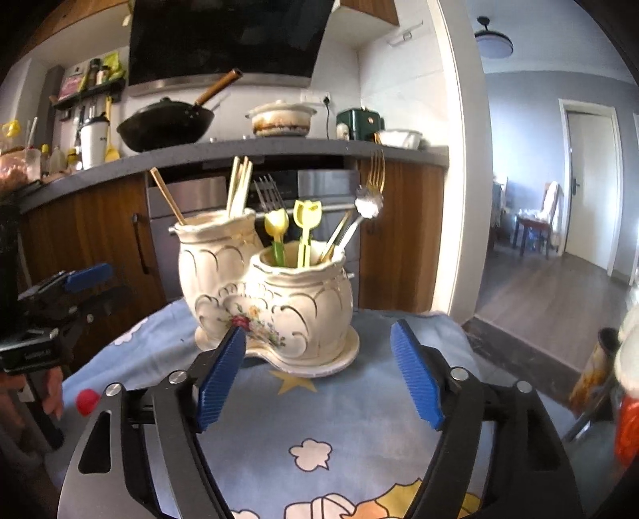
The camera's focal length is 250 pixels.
Quick one: point x=243, y=151 nearer the lens than point x=192, y=401? Yes or no? No
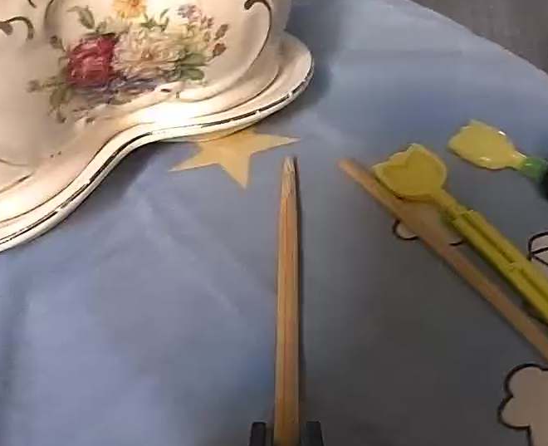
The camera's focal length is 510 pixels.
Quick one: point x=163, y=242 nearer the lens than point x=360, y=24? Yes or no? Yes
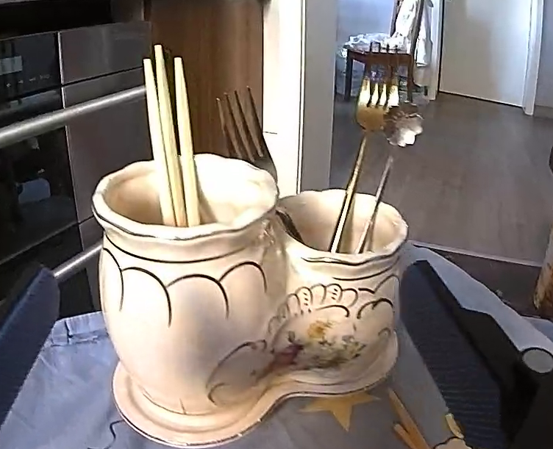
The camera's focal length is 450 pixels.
Quick one: point x=549, y=44 nearer the lens than point x=420, y=214? Yes or no? No
